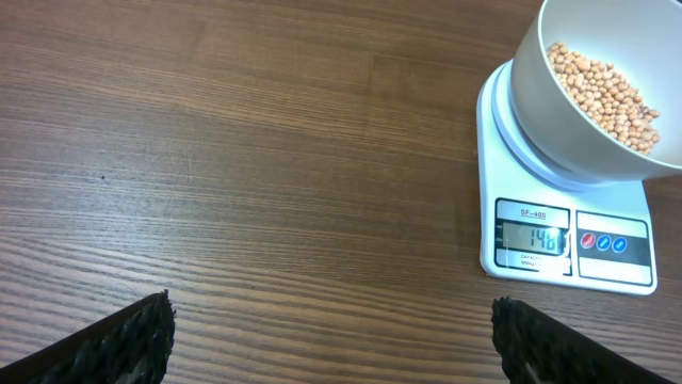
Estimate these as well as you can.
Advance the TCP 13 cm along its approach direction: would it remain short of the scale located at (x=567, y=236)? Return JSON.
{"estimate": true}
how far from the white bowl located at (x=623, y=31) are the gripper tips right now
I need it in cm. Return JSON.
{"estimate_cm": 36.2}
